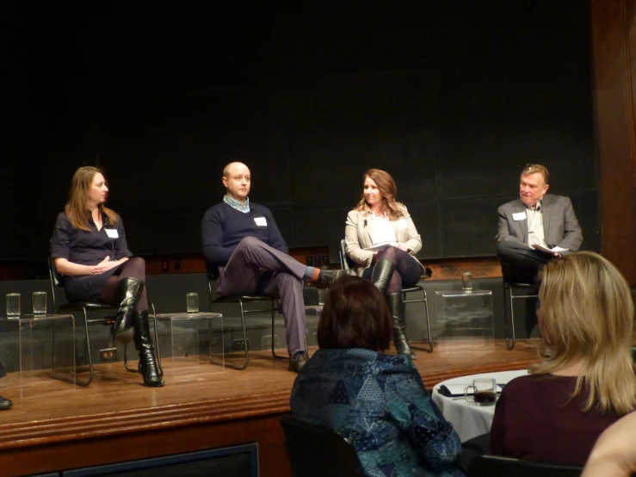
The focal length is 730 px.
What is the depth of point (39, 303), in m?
3.91
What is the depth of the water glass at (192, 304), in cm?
428.5
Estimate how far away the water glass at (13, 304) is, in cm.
388.7
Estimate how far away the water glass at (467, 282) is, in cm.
507.4
